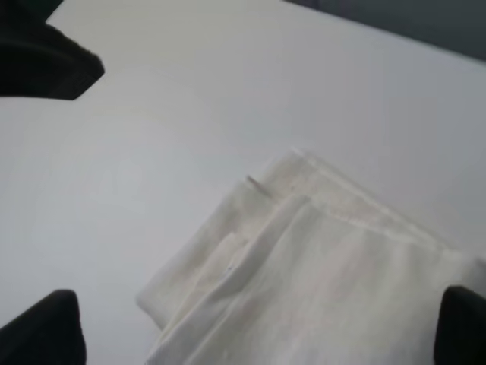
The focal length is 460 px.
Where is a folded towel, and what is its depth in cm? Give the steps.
Pixel: (326, 282)
Edges: (173, 257), (473, 257)
Size in the image = 473 - 173 = 300 px
Physical size ~ 22.8 cm
Depth = focal length * physical size / size in the image = 460 * 22.8 / 300 = 35.0 cm
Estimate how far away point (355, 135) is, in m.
0.393
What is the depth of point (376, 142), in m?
0.384
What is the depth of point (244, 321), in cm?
31.6
